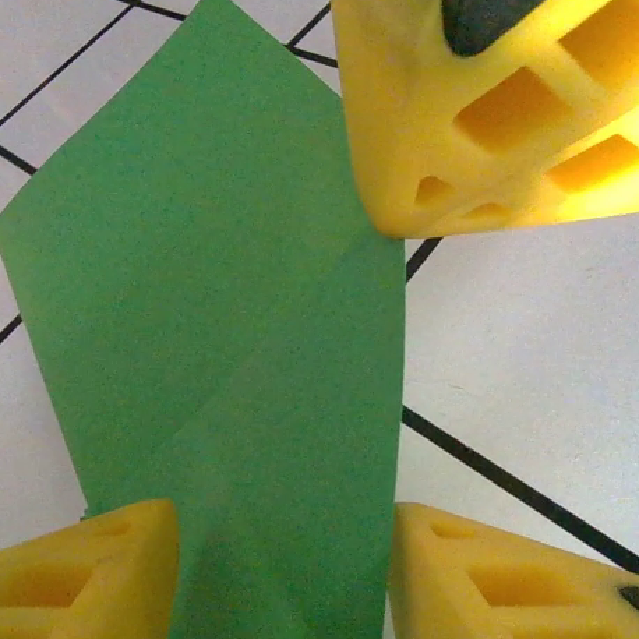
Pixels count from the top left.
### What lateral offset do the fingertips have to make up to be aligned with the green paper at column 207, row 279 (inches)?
left by 0.7

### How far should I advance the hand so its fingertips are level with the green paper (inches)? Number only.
2.1

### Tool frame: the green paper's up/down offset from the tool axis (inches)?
up by 1.0

